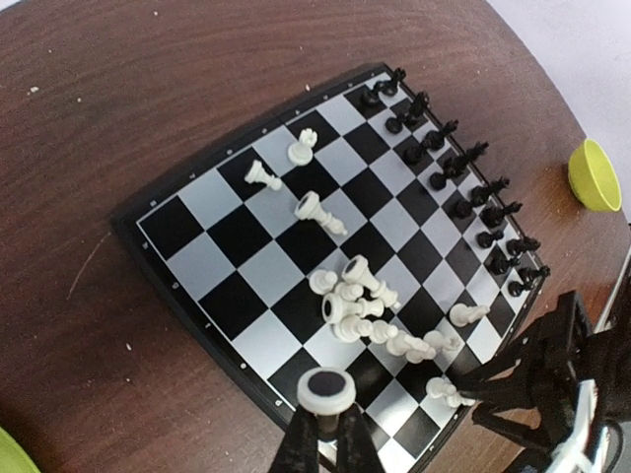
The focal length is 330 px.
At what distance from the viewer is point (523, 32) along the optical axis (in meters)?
0.48

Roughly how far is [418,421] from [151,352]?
0.19 m

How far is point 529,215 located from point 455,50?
0.24m

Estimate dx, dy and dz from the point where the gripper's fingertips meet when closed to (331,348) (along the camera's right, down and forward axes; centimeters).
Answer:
(0.3, 1.3, 11.5)

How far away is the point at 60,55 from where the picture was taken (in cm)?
20.4

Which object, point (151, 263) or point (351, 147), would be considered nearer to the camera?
point (151, 263)

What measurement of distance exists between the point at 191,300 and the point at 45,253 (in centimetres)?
11.6

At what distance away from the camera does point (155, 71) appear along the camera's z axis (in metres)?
0.23

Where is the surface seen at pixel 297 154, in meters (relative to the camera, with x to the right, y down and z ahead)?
(-0.020, -0.065, 0.229)

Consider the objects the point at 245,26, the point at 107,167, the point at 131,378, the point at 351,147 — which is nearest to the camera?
the point at 131,378

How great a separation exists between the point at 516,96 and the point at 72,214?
543mm

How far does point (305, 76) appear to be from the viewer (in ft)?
0.91

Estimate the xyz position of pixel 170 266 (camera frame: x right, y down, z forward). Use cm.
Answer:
(-9.4, 1.2, 18.8)

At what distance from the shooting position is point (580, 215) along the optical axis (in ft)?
1.26

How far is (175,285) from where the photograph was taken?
18.6cm

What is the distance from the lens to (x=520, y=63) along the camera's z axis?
0.44 meters

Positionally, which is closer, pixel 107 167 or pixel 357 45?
pixel 107 167

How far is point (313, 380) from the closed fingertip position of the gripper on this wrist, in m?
0.02

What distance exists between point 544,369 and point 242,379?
0.572ft

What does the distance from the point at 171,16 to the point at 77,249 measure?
0.24 meters

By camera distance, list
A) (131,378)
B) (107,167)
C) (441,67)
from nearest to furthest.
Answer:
1. (131,378)
2. (107,167)
3. (441,67)

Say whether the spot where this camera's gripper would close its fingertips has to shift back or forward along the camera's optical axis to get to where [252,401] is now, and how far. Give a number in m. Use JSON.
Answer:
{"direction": "forward", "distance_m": 0.092}

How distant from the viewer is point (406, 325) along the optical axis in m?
0.23

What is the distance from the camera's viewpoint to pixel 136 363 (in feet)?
0.59

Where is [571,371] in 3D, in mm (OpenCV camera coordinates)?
(121, 62, 124)

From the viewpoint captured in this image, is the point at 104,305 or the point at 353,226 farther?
the point at 353,226

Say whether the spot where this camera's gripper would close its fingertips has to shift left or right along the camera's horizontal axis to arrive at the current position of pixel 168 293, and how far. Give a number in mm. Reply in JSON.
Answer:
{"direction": "left", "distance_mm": 95}
